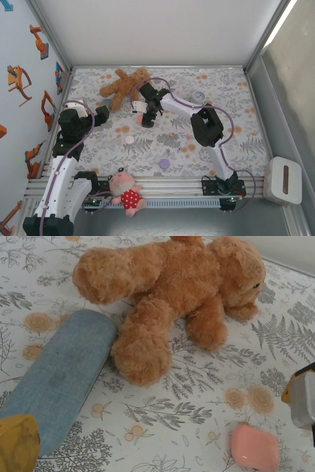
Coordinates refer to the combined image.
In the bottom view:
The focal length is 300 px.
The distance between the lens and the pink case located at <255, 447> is 335 mm.
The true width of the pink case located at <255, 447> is 63 mm.
